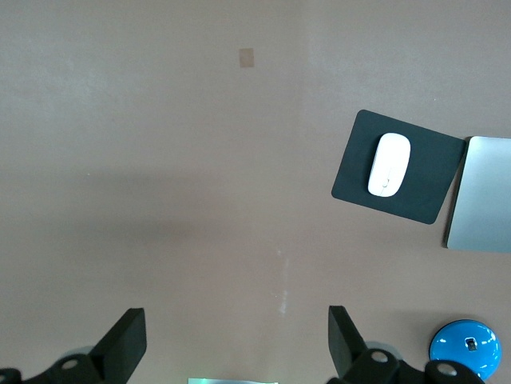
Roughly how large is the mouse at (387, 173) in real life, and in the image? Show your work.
Physical size ≈ 11.0 cm
Opposite edges: (381, 196), (398, 133)
Apparent size = √((398 - 381)² + (196 - 133)²) = 65 px
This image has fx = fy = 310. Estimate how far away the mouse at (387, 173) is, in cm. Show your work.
Depth = focal length · physical size / apparent size = 310 · 11.0 / 65 = 52.5 cm
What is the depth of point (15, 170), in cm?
55.0
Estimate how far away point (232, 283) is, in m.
0.604
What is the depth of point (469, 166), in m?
0.546
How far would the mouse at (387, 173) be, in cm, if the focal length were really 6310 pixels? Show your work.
Depth = focal length · physical size / apparent size = 6310 · 11.0 / 65 = 1067.8 cm
